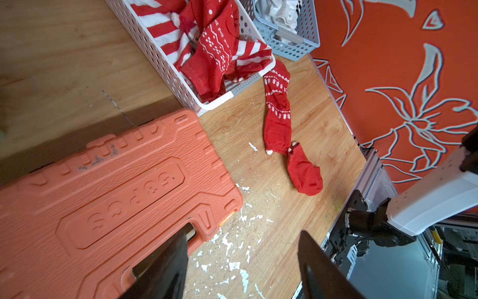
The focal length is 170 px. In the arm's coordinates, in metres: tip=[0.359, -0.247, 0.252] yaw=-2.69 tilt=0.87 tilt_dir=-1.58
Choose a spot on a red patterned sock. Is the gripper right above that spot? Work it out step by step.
Red patterned sock: at (277, 131)
Going straight down, the gripper lands at: (186, 213)
Error right in the image ≈ 0.217 m
Error up in the image ≈ 0.169 m
Image right, in the arm's axes = (cos(yaw), sin(yaw)) = (cos(-2.69), sin(-2.69)) = (-0.900, -0.436)
Image up, in the arm's axes = (-sin(yaw), cos(yaw)) = (0.436, -0.900)
Move = error right × image right + error up × image up = 0.217 × (-0.900, -0.436) + 0.169 × (0.436, -0.900) = (-0.122, -0.247) m
Goal = tip + move = (0.359, -0.247) + (-0.122, -0.247) = (0.237, -0.494) m
Length of the move = √((-0.122)² + (-0.247)²) = 0.275 m
Lined up (within 0.02 m)? 0.275 ≥ 0.02, so no
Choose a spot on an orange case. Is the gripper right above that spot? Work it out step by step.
Orange case: at (88, 214)
Going straight down, the gripper lands at: (186, 213)
Error right in the image ≈ -0.111 m
Error up in the image ≈ 0.004 m
Image right, in the arm's axes = (cos(yaw), sin(yaw)) = (cos(-2.69), sin(-2.69)) = (-0.900, -0.436)
Image up, in the arm's axes = (-sin(yaw), cos(yaw)) = (0.436, -0.900)
Move = error right × image right + error up × image up = -0.111 × (-0.900, -0.436) + 0.004 × (0.436, -0.900) = (0.102, 0.045) m
Goal = tip + move = (0.359, -0.247) + (0.102, 0.045) = (0.461, -0.202) m
Length of the move = √(0.102² + 0.045²) = 0.111 m
Lined up (within 0.02 m)? 0.111 ≥ 0.02, so no
